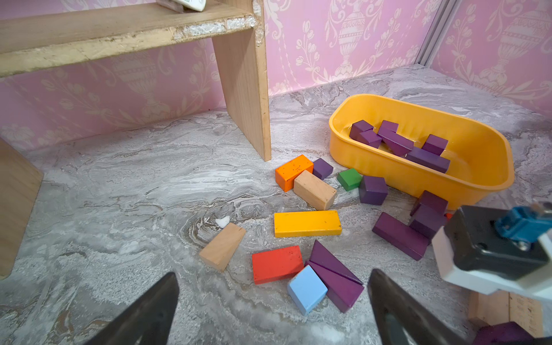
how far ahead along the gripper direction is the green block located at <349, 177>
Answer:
Approximately 21.5 cm.
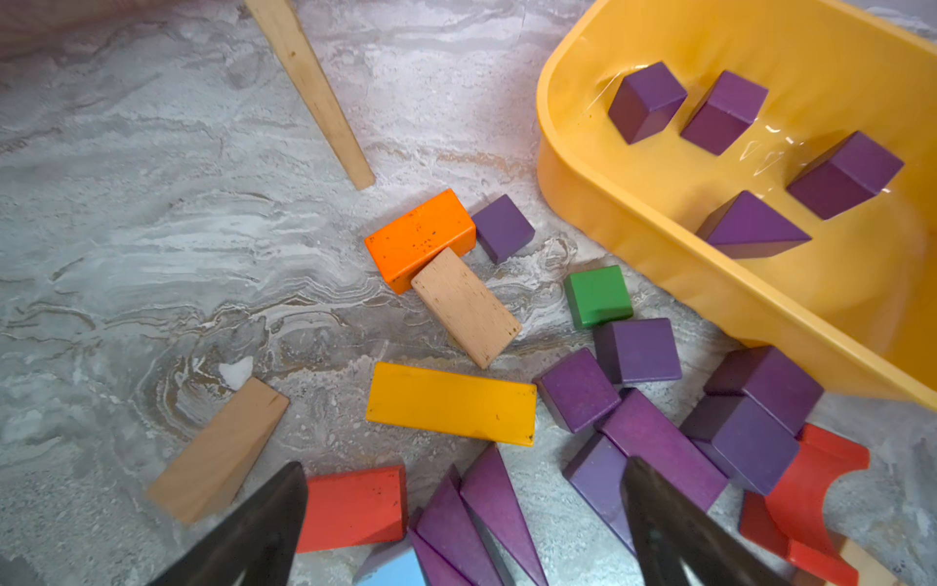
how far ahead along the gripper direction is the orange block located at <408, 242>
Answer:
Approximately 11.5 cm.
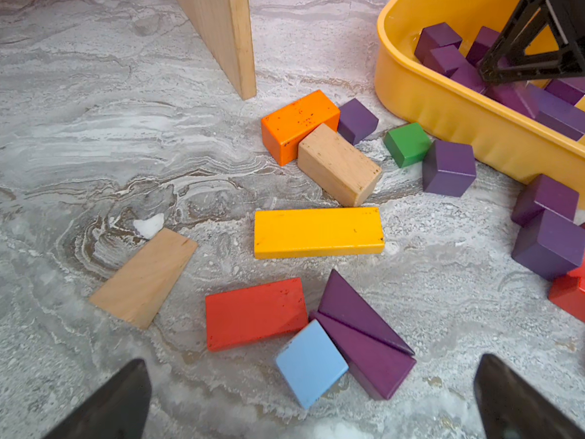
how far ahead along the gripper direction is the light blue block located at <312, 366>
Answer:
Approximately 5.4 cm.
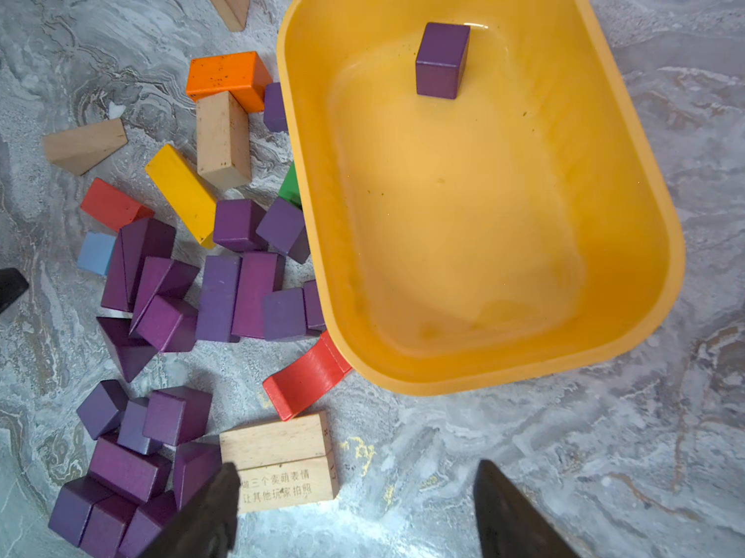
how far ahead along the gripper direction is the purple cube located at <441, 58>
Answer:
Approximately 19.4 cm.
